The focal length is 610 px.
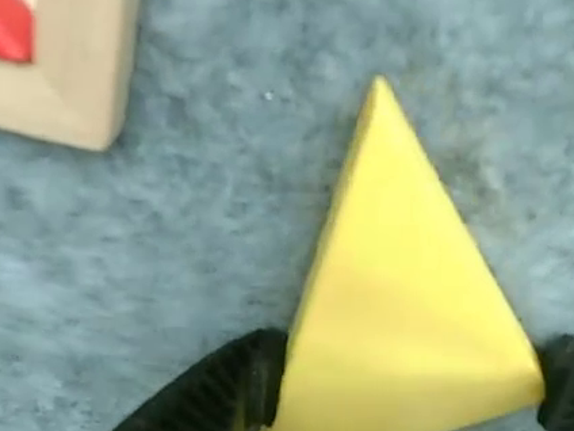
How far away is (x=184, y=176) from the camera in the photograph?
0.099 metres

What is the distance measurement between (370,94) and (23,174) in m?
0.057

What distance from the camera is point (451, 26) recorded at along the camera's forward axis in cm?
8.1

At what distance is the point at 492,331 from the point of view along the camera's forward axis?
0.329ft

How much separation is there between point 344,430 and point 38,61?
80 mm

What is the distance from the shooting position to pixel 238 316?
0.380 ft

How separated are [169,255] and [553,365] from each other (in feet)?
0.233

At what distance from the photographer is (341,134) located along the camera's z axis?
9.3 cm

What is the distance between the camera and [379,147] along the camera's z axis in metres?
0.088

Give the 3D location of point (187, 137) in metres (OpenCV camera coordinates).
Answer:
(-0.015, -0.012, 0.095)

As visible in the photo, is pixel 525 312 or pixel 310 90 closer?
pixel 310 90

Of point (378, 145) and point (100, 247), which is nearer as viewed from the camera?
point (378, 145)

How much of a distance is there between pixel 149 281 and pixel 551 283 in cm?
7.2

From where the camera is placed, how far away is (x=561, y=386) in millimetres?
99

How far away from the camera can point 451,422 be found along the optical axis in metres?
0.112

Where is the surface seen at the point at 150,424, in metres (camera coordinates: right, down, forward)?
(-0.020, 0.032, 0.094)

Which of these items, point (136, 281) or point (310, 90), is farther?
point (136, 281)

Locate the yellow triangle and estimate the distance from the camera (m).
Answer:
(398, 292), 0.097 m
